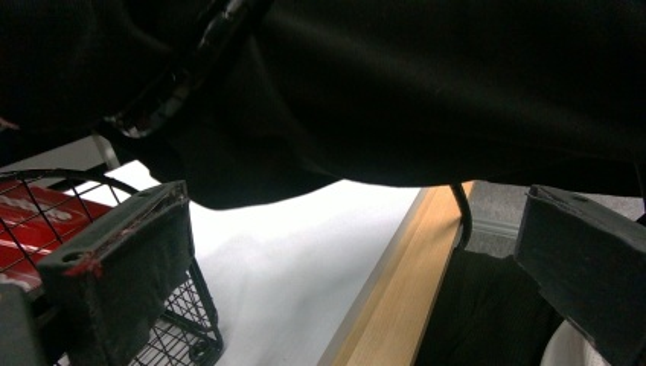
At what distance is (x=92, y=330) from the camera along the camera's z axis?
5.6cm

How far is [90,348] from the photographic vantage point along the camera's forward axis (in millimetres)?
57

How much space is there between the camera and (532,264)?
3.32 inches
